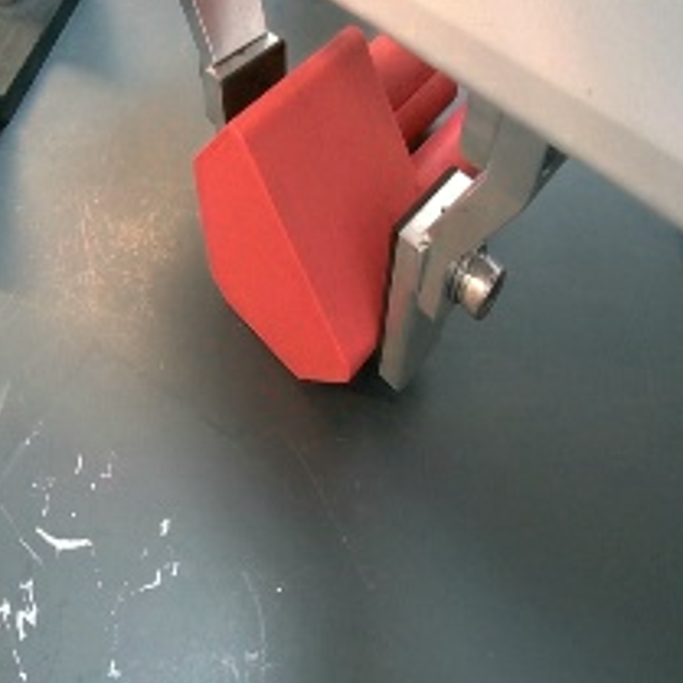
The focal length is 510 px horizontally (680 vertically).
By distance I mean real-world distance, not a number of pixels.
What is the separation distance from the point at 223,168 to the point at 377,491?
0.240 ft

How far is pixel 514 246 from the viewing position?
0.575 ft

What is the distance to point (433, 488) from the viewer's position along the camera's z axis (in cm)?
13.6

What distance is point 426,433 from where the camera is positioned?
14.3 cm

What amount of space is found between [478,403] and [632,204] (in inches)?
3.51

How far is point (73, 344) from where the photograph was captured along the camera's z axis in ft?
0.476

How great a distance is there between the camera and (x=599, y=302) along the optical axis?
0.552ft

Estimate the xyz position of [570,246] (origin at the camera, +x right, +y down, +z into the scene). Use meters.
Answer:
(0.076, -0.024, 0.177)

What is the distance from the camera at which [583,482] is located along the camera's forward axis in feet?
0.463

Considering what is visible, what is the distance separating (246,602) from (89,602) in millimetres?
38

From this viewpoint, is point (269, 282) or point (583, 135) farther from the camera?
point (269, 282)

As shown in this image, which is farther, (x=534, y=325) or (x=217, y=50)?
(x=534, y=325)

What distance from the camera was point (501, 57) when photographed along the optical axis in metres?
0.072

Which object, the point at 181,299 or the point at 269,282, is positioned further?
the point at 181,299

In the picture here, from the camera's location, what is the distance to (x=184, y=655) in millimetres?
113

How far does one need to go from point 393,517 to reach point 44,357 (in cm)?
10.5

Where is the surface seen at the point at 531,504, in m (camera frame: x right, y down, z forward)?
(0.050, 0.032, 0.137)

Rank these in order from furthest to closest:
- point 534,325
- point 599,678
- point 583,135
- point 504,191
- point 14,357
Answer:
point 534,325 > point 14,357 > point 599,678 > point 504,191 > point 583,135

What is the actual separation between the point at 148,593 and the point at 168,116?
13.2cm

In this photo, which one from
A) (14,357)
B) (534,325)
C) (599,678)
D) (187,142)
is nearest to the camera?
(599,678)

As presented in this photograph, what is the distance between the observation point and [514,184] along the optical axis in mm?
96

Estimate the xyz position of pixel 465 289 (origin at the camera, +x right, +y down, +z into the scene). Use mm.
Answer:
(27, -8, 113)

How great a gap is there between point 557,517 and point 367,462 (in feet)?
0.165
